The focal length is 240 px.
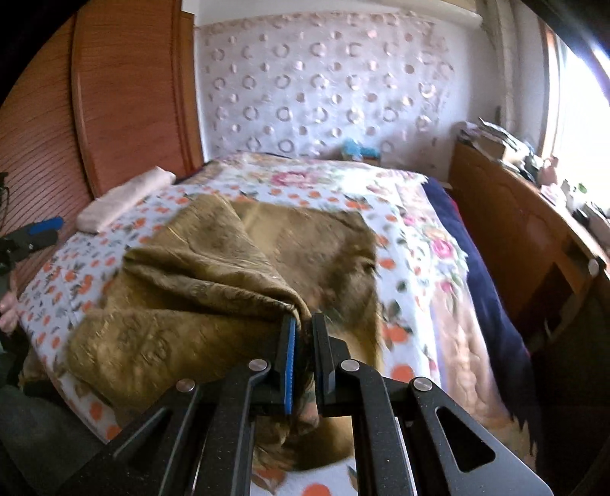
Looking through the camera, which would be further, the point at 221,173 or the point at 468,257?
the point at 221,173

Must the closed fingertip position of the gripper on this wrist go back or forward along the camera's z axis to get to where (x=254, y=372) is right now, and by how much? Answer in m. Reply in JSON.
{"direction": "back", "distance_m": 0.051}

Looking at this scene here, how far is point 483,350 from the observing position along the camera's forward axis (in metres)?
0.464

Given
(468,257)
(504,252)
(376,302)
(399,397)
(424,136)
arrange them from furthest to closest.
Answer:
(424,136) → (504,252) → (468,257) → (376,302) → (399,397)

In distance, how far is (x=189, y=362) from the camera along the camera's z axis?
5.50 inches

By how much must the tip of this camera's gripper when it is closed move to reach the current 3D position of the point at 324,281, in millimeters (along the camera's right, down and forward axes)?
(20, -14, 127)

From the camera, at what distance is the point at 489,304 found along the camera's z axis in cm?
57.2

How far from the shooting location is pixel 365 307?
0.718ft

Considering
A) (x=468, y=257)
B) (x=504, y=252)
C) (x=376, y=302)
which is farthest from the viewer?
(x=504, y=252)

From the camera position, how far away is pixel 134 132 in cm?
78.1

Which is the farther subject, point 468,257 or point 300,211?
point 468,257

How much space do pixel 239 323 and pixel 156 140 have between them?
4.144ft

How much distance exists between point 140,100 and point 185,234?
1.066 meters

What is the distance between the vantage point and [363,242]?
30.4cm

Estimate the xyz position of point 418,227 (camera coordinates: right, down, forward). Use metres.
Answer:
(0.446, -0.128, 0.858)

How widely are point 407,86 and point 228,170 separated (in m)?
1.564

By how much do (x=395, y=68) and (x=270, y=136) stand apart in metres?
1.272

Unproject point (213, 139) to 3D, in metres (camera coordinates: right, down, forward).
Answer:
(-0.913, -1.204, 2.036)

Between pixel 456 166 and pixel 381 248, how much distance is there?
77.20 inches

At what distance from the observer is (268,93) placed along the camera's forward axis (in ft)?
5.512

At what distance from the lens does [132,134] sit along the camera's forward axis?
2.530 feet

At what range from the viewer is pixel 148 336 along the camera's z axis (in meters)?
0.153

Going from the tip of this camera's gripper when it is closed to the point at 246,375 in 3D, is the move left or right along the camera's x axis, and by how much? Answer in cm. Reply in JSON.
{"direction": "left", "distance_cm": 2.2}

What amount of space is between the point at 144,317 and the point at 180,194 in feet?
1.268

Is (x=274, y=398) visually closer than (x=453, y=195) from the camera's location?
Yes

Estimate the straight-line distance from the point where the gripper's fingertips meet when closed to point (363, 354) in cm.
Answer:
8.7

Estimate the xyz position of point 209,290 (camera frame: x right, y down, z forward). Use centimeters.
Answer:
(-7.6, 2.4, 18.0)
